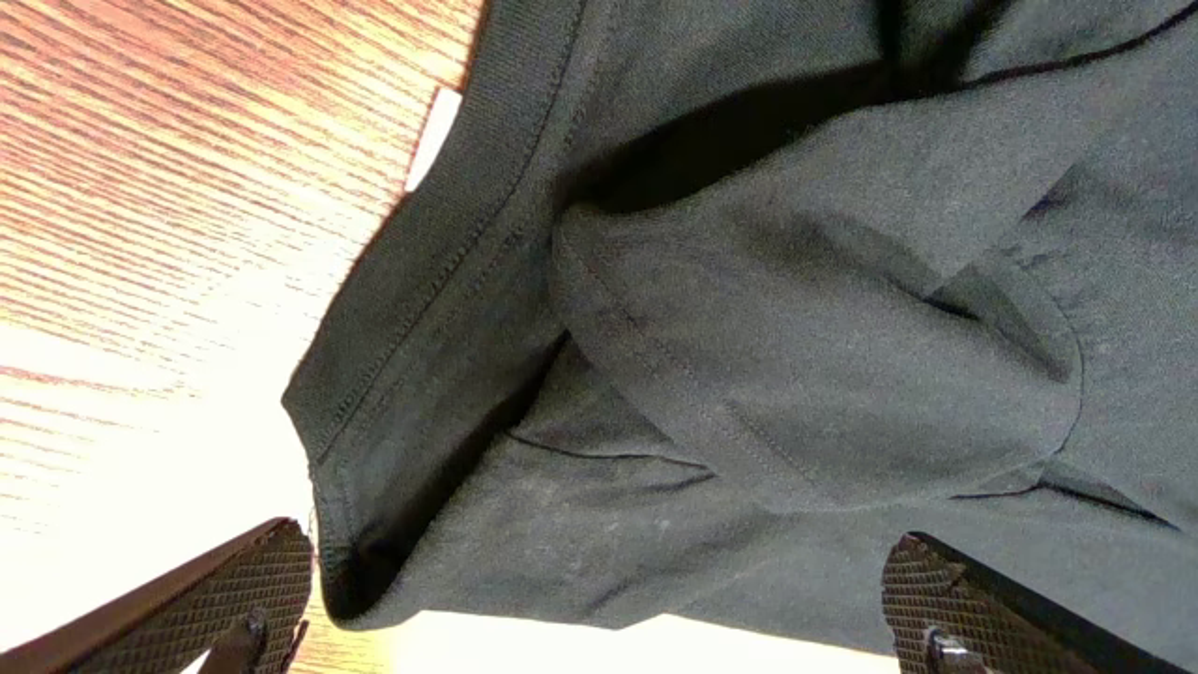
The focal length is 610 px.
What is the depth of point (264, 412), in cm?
17.3
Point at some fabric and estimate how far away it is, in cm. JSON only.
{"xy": [762, 317], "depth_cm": 16.2}
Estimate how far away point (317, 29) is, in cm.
12.7
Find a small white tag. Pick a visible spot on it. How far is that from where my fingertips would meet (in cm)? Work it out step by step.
Where the fingertips would meet: at (596, 554), depth ≈ 9.5 cm
Small white tag: at (442, 113), depth ≈ 13.9 cm
Forward = object depth - fingertip depth = 13.9 - 9.5 = 4.4 cm
Right of the fingertips ≈ -3.6 cm
Down from the fingertips ≈ -8.5 cm
Distance = √(forward² + right² + down²) = √(4.4² + (-3.6)² + (-8.5)²) = 10.2 cm
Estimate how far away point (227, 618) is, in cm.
7.6
